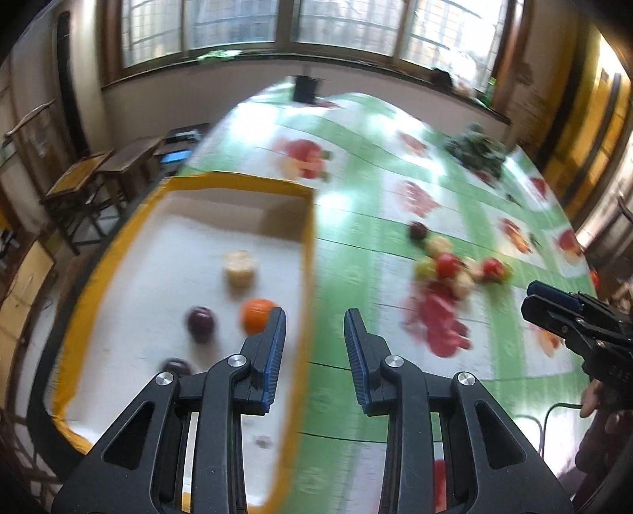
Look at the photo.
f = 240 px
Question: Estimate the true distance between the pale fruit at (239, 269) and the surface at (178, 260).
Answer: 2.8 in.

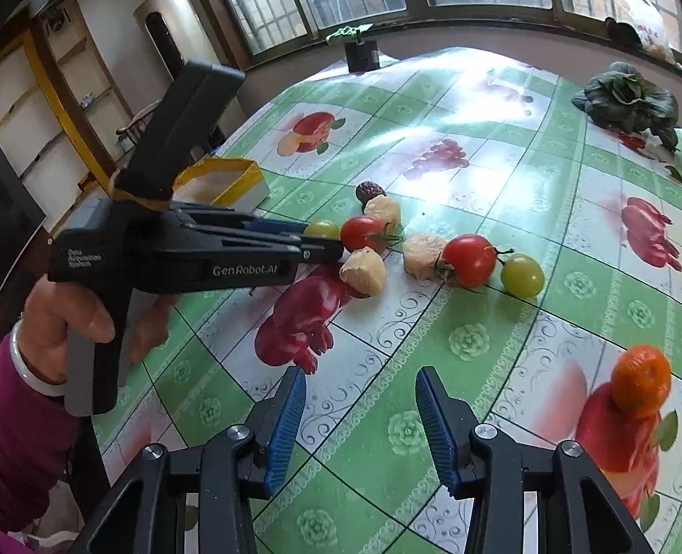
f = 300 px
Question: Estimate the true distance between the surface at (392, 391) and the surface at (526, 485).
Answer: 3.6 in.

